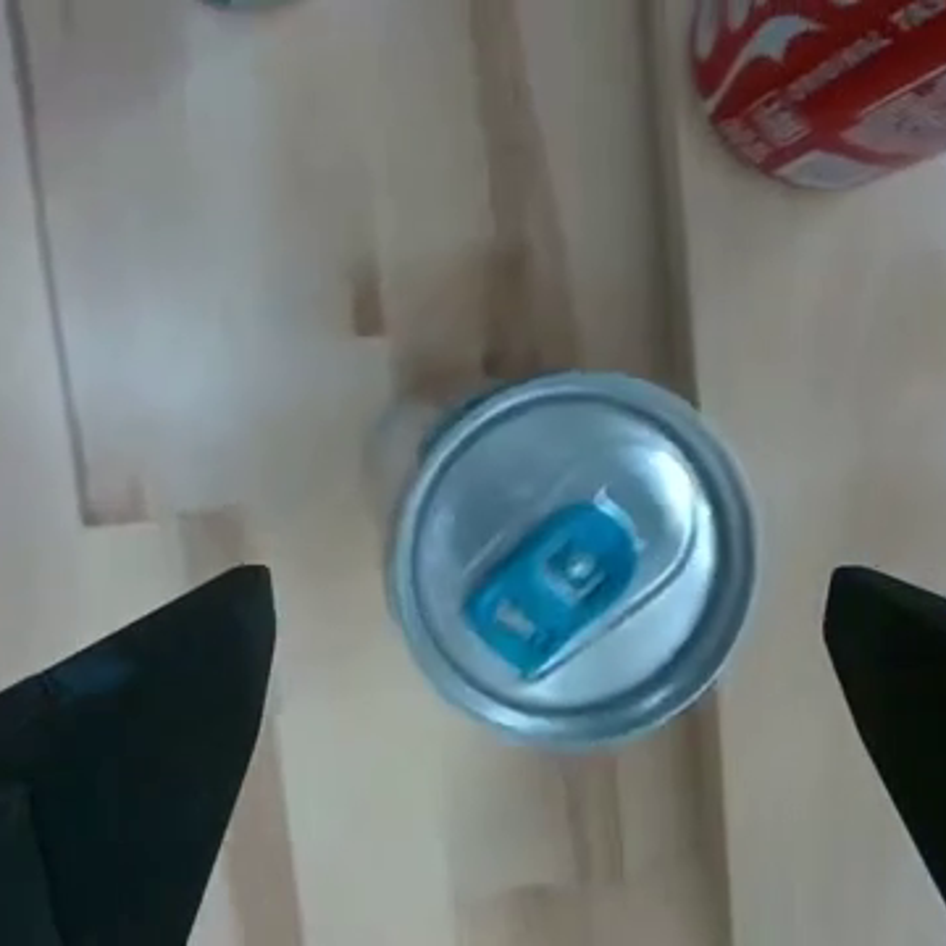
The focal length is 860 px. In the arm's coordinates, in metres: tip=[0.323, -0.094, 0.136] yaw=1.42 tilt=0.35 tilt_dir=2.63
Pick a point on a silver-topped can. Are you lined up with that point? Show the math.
Silver-topped can: at (563, 495)
Spot straight below the gripper: (560, 600)
Gap right in the picture ≈ 0.001 m
Gap up in the picture ≈ 0.014 m
Picture right, in the arm's axes = (cos(yaw), sin(yaw)) = (cos(1.42), sin(1.42)) = (0.150, 0.989)
Picture up, in the arm's axes = (-sin(yaw), cos(yaw)) = (-0.989, 0.150)
Move = gap right · picture right + gap up · picture up = 0.001 · (0.150, 0.989) + 0.014 · (-0.989, 0.150) = (-0.014, 0.003) m
New position = tip + move = (0.323, -0.094) + (-0.014, 0.003) = (0.309, -0.091) m
Length of the move = √((-0.014)² + 0.003²) = 0.014 m
Lined up (within 0.02 m)? 0.014 < 0.02, so yes
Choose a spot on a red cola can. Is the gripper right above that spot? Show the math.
Red cola can: at (850, 88)
Spot straight below the gripper: (560, 600)
Gap right in the picture ≈ 0.060 m
Gap up in the picture ≈ 0.086 m
Picture right, in the arm's axes = (cos(yaw), sin(yaw)) = (cos(1.42), sin(1.42)) = (0.150, 0.989)
Picture up, in the arm's axes = (-sin(yaw), cos(yaw)) = (-0.989, 0.150)
Move = gap right · picture right + gap up · picture up = 0.060 · (0.150, 0.989) + 0.086 · (-0.989, 0.150) = (-0.076, 0.072) m
New position = tip + move = (0.323, -0.094) + (-0.076, 0.072) = (0.247, -0.022) m
Length of the move = √((-0.076)² + 0.072²) = 0.105 m
Lined up (within 0.02 m)? 0.105 ≥ 0.02, so no
